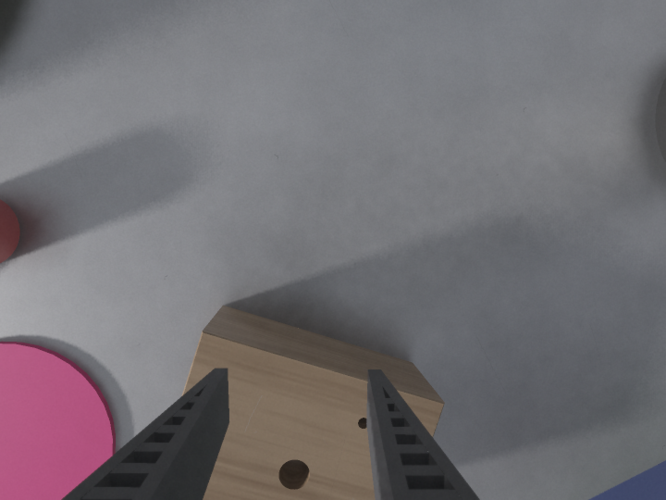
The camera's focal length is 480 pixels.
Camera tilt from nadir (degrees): 6°
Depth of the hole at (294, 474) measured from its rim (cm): 1 centimetre
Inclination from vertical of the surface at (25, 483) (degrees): 90°
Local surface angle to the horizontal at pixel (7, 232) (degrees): 90°
